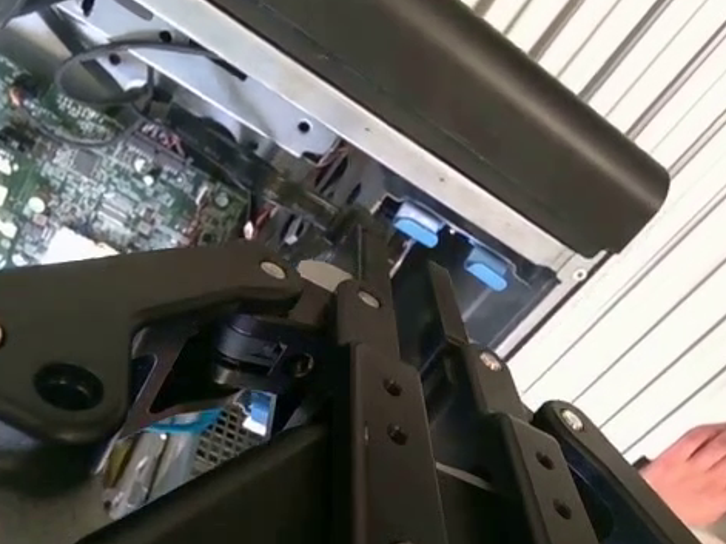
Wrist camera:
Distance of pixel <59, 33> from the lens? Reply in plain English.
Measured from the camera, pixel <59, 33> is 0.314 metres away.
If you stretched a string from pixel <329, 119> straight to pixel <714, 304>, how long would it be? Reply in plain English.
Measured point to point, pixel <329, 119> and pixel <714, 304> are 0.356 metres apart.
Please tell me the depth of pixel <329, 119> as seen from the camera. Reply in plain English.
The distance between the lens and pixel <329, 119> is 0.179 metres.
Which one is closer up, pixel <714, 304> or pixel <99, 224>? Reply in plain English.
Between pixel <714, 304> and pixel <99, 224>, the lens is nearest to pixel <99, 224>.
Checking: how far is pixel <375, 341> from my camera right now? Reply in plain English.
The distance between the lens and pixel <375, 341> is 0.108 metres.
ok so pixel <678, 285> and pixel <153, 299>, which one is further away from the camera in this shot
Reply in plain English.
Out of pixel <678, 285> and pixel <153, 299>, the one further from the camera is pixel <678, 285>.
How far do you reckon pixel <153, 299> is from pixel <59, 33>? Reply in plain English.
Going straight from pixel <153, 299> to pixel <59, 33> covers 0.287 metres.
